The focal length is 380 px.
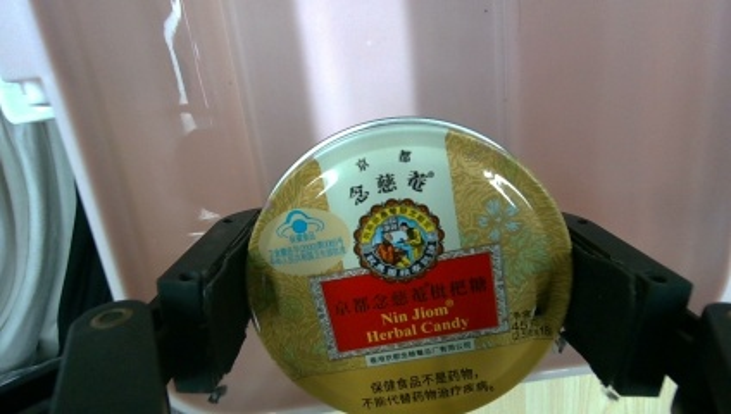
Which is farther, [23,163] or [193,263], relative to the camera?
[23,163]

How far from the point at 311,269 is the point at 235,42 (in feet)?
0.54

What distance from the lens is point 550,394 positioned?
25.5 cm

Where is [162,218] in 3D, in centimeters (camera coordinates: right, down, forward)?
(-11.6, 0.7, 21.4)

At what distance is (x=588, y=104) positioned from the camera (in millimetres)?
206

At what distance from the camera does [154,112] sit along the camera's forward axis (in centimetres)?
20.0

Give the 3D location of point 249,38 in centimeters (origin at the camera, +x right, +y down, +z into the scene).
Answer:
(-5.9, -8.6, 19.2)

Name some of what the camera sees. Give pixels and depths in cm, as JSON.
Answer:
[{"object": "round gold candy tin", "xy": [407, 266], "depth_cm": 7.1}]

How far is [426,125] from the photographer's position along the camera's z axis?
0.07 meters

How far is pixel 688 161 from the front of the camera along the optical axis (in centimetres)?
21.7

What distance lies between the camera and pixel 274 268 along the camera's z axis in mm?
72

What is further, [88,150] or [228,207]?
[228,207]

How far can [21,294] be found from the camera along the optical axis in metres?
0.23

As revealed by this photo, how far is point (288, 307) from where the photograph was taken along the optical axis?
0.241 ft

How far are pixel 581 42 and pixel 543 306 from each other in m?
0.18

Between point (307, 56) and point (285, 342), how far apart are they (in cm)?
16.0
